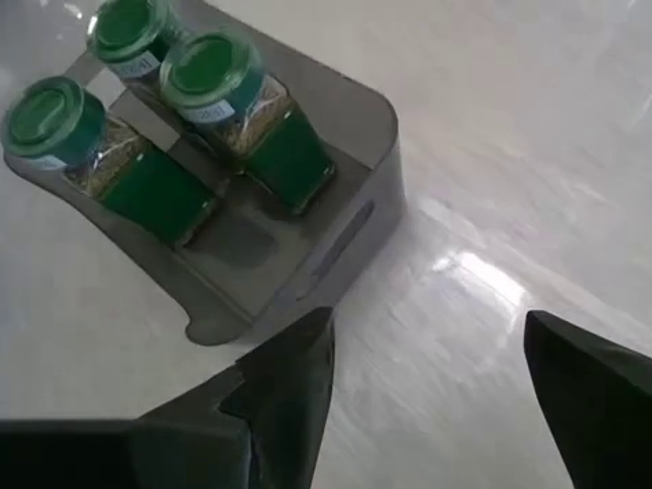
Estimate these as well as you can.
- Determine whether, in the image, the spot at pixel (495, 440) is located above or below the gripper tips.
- In the image, the spot at pixel (495, 440) is below the gripper tips.
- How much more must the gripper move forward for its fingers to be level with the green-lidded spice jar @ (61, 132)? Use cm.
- About 11.2 cm along the axis.
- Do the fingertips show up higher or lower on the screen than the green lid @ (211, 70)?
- The fingertips are lower in the image.
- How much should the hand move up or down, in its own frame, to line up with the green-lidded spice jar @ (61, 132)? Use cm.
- Go 3.5 cm up.
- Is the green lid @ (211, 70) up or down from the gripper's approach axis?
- Move up.
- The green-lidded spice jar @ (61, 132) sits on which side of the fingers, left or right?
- Hmm, left.
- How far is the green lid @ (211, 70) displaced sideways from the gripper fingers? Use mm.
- It comes to 91 mm to the left.
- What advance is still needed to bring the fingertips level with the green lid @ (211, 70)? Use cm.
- It's 12.3 cm.
